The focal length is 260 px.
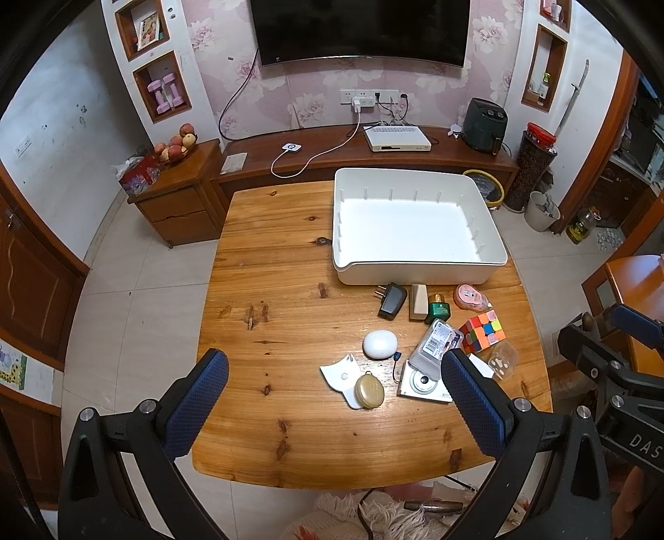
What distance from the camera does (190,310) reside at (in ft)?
3.771

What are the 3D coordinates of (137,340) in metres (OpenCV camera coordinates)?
(-1.066, 0.344, 1.064)

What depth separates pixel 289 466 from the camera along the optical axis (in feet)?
0.987

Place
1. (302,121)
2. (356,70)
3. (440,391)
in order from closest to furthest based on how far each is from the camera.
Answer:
(440,391) → (356,70) → (302,121)

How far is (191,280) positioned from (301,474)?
48.22 inches

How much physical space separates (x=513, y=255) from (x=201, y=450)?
1620 millimetres

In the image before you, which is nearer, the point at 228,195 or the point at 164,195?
the point at 164,195

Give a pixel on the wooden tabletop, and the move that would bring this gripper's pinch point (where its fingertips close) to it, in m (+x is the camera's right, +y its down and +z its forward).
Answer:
[274, 257], offset (-0.114, -0.075, 0.361)

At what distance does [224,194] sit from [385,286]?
114.2cm

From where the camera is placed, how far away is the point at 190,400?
7.4 centimetres

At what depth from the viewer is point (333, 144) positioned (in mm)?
1191

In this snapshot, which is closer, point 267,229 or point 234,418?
point 234,418

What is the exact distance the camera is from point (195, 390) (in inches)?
3.09

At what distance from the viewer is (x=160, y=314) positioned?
114.2 centimetres

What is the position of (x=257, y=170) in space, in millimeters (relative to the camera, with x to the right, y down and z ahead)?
(-362, -515, 1117)

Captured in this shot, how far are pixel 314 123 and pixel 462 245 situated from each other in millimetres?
1218

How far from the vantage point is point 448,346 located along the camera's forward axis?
0.339m

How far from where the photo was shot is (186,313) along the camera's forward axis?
114.0cm
